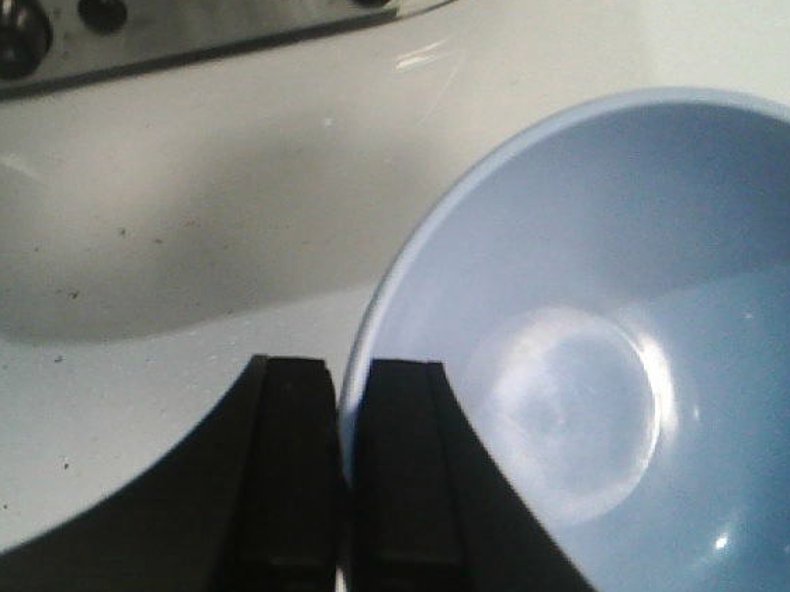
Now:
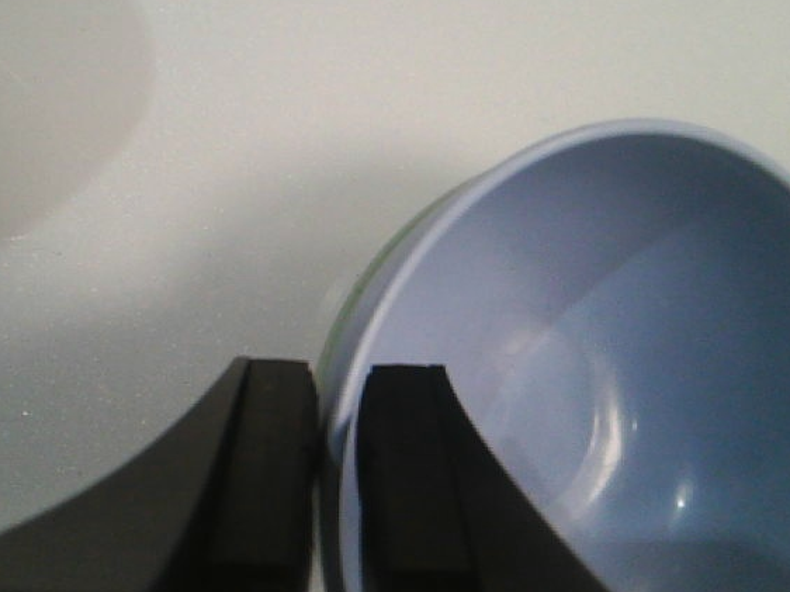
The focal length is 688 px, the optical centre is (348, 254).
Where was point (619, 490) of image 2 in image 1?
out of view
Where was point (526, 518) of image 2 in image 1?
on the gripper
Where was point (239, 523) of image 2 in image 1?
on the gripper
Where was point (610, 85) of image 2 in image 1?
out of view
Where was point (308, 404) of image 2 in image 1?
on the gripper
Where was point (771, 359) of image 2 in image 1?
out of view
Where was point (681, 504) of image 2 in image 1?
out of view
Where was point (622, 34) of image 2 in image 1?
out of view
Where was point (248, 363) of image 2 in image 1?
on the gripper
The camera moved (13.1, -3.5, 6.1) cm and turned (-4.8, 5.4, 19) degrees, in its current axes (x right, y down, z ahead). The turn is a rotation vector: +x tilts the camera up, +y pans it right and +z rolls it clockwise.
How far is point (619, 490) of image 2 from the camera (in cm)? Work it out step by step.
Match in image 1: out of view, so can't triangulate
Depth ≈ 18.1 cm
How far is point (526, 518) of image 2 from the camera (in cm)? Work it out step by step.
Match in image 1: it moves with the camera, so can't triangulate
Depth ≈ 7.9 cm
